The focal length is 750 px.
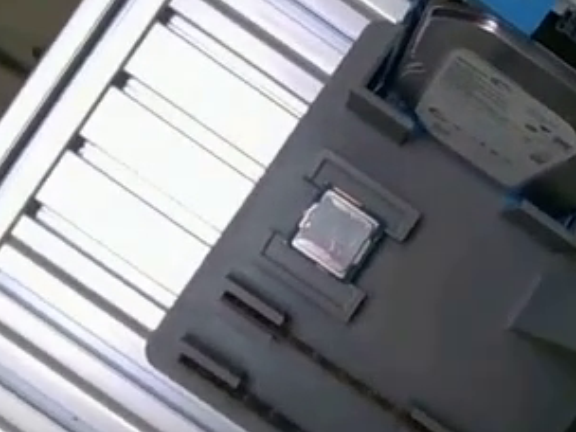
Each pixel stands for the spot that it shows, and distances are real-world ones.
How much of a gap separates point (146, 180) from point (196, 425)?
12.6 centimetres

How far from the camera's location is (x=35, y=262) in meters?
0.382

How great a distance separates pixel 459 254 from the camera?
366 millimetres

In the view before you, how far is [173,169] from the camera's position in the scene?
38.2 centimetres

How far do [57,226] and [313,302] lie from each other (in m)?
0.136

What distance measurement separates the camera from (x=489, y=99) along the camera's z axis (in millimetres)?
277

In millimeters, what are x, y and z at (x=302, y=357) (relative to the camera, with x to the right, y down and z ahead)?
(7, 69, 364)

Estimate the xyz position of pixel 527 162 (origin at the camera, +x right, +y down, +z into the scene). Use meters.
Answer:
(0.099, -0.022, 0.307)

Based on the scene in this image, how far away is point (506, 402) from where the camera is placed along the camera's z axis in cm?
36.0

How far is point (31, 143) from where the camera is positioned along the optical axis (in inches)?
15.26

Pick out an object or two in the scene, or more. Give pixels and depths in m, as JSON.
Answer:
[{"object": "ram", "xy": [340, 379], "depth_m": 0.362}, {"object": "chip", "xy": [336, 234], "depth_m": 0.357}]

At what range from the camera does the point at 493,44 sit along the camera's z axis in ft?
0.777

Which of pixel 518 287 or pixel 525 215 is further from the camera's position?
pixel 518 287

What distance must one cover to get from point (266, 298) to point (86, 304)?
93 millimetres

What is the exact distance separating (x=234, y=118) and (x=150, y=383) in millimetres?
140

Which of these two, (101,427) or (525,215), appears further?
(101,427)

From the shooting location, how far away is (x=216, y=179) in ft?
1.249
